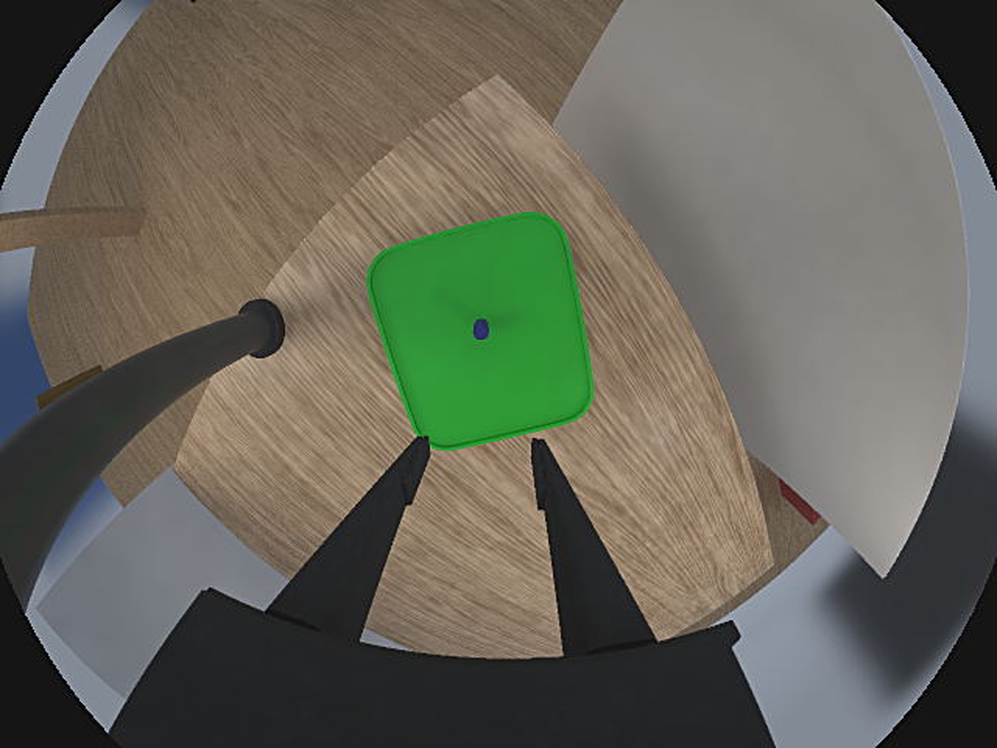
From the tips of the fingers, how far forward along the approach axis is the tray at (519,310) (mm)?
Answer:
Approximately 297 mm.
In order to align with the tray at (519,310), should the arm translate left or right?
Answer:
Pretty sure it's right.
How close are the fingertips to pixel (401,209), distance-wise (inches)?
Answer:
Pixel (401,209) is 14.0 in away.
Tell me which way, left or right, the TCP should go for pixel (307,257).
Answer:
Left, as far as I can tell.
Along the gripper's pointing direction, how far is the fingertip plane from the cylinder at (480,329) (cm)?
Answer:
That'd be 24.7 cm.
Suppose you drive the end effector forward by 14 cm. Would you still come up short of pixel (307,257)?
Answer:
Yes
